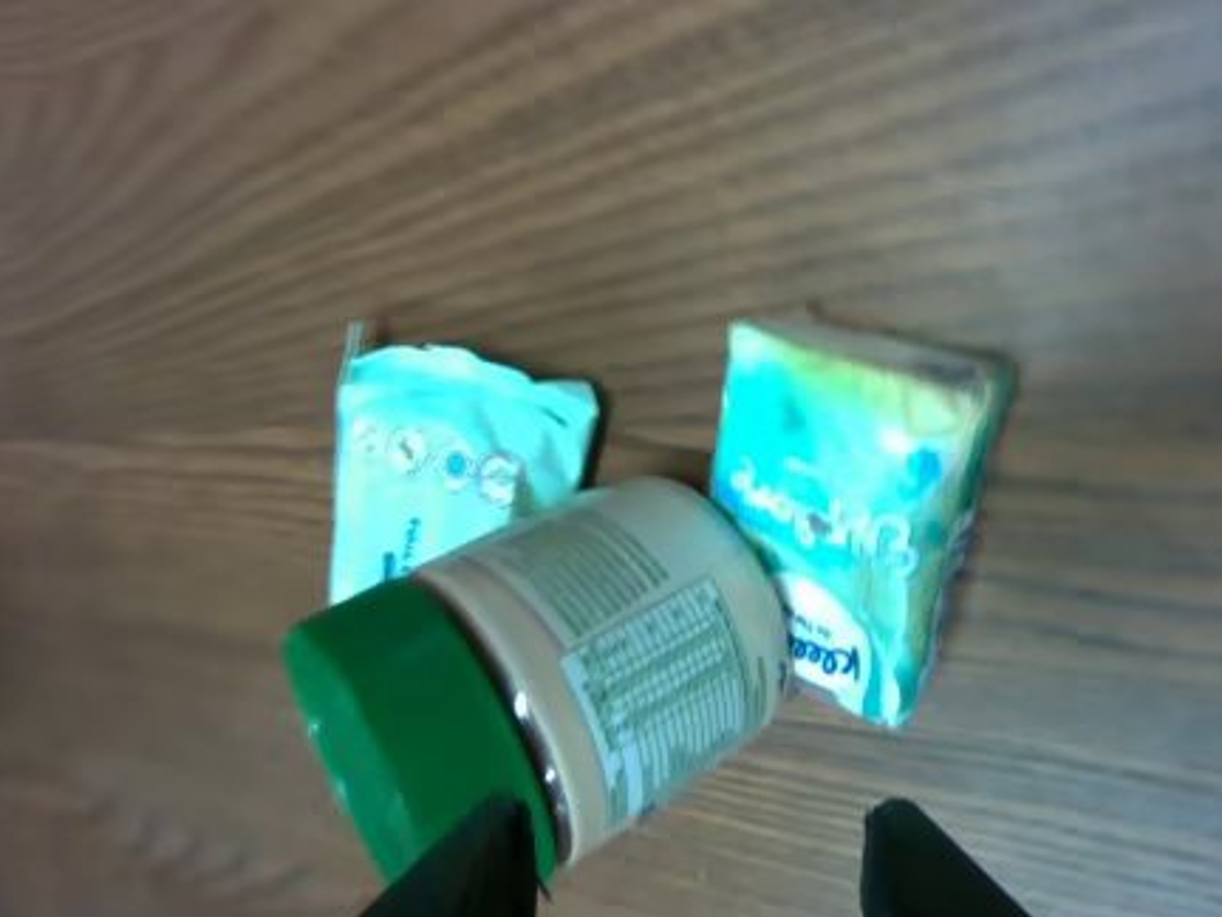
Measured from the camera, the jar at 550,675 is 15.9 cm away.
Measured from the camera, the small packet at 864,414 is 16.8 cm away.
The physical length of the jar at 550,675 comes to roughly 8.9 cm.
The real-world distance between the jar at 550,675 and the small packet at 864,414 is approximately 7.3 cm.
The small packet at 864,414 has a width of 5.1 cm.
